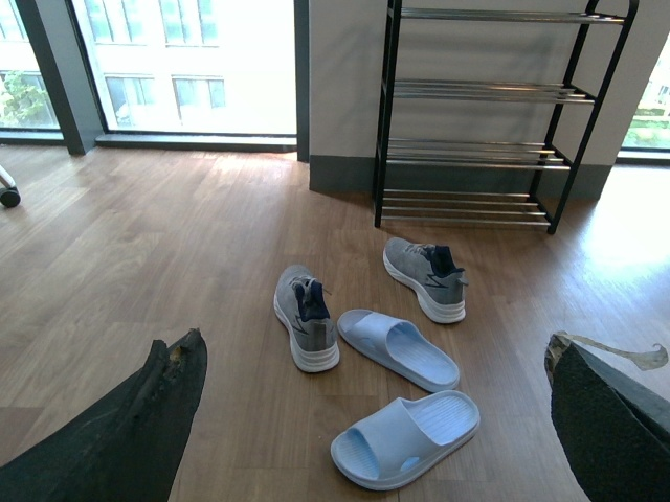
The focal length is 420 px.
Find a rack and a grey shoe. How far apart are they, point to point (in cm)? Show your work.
Rack: pixel (538, 157), depth ≈ 127.1 cm
Grey shoe: pixel (424, 267), depth ≈ 85.7 cm
Gap in the image plane ≈ 54.9 cm
Depth gap = 127.1 − 85.7 = 41.4 cm
Total distance = √(gap in the image plane² + depth gap²) = √(54.9² + 41.4²) = 68.8 cm
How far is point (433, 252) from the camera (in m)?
0.852
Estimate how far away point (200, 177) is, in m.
1.441
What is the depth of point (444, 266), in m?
0.843
